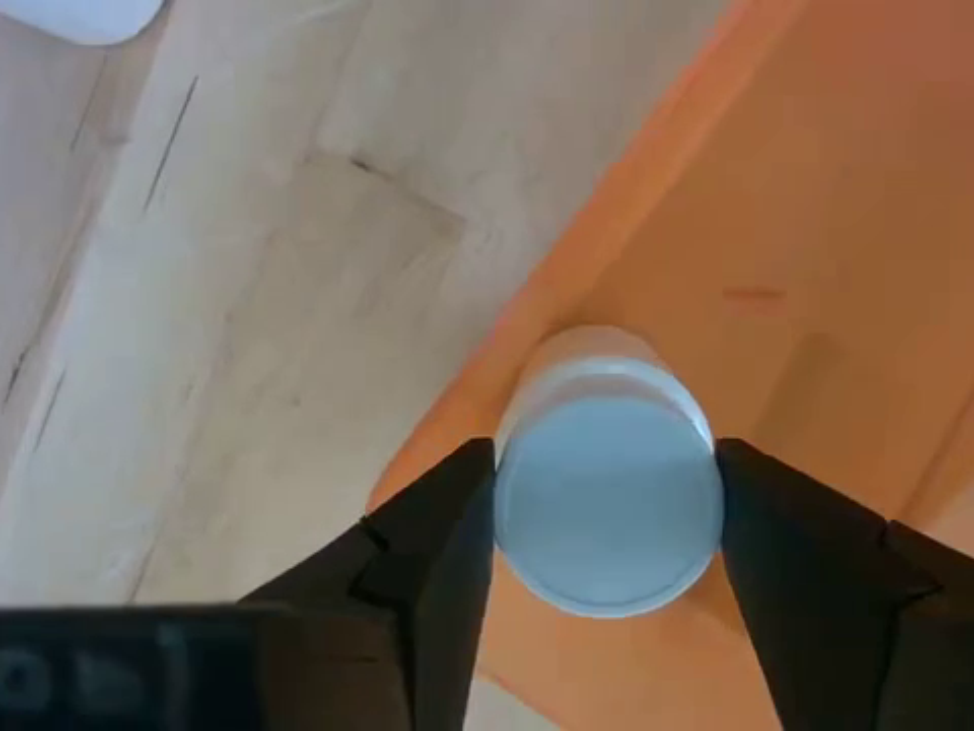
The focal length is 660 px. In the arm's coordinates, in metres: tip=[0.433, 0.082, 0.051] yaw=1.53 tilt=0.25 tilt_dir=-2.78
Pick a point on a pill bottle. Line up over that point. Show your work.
Pill bottle: pixel (607, 498)
Spot straight below the gripper: (620, 477)
Offset right in the image ≈ -0.002 m
Offset up in the image ≈ -0.001 m
Image right, in the arm's axes = (cos(yaw), sin(yaw)) = (cos(1.53), sin(1.53)) = (0.041, 0.999)
Image up, in the arm's axes = (-sin(yaw), cos(yaw)) = (-0.999, 0.041)
Move = offset right · image right + offset up · image up = -0.002 · (0.041, 0.999) + (-0.001) · (-0.999, 0.041) = (0.001, -0.002) m
New position = tip + move = (0.433, 0.082) + (0.001, -0.002) = (0.434, 0.080) m
Length of the move = √(0.001² + (-0.002)²) = 0.002 m
Lined up before the move (within 0.02 m)? 0.002 < 0.02, so yes
